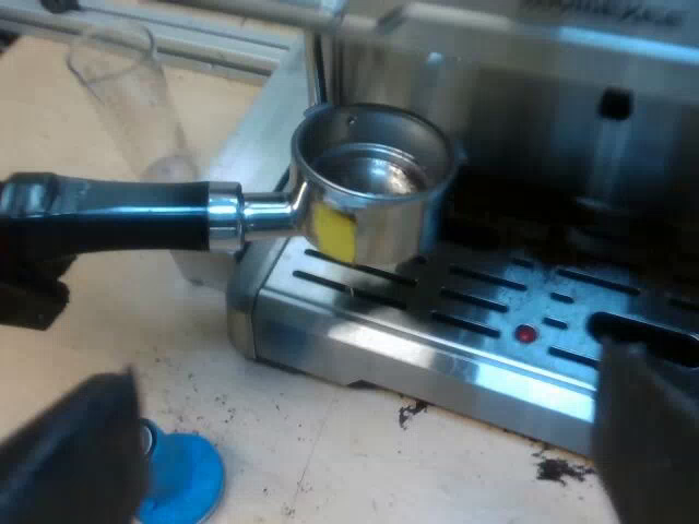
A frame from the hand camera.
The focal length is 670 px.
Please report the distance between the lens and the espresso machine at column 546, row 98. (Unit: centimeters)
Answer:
Approx. 33.6 centimeters.
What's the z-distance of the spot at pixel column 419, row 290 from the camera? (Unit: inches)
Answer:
Approx. 14.0 inches.
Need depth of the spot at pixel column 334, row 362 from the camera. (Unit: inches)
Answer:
Approx. 14.3 inches.
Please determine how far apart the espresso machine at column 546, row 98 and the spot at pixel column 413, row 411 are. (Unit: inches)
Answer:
Approx. 7.2 inches.
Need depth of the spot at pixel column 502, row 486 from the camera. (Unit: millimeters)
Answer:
Approx. 350 millimeters.
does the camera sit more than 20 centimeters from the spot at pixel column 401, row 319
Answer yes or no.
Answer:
Yes.
